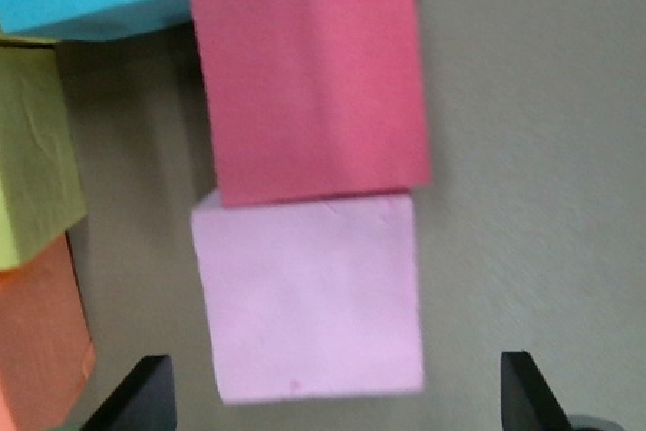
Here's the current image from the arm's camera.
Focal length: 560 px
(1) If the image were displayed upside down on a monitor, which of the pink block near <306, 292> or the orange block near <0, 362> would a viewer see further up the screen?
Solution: the orange block
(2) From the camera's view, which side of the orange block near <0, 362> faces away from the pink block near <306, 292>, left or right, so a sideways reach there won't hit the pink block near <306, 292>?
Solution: left
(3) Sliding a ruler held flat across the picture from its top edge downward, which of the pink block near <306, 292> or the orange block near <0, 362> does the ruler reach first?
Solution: the pink block
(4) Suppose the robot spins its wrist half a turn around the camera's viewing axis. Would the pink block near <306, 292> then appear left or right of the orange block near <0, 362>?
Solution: left
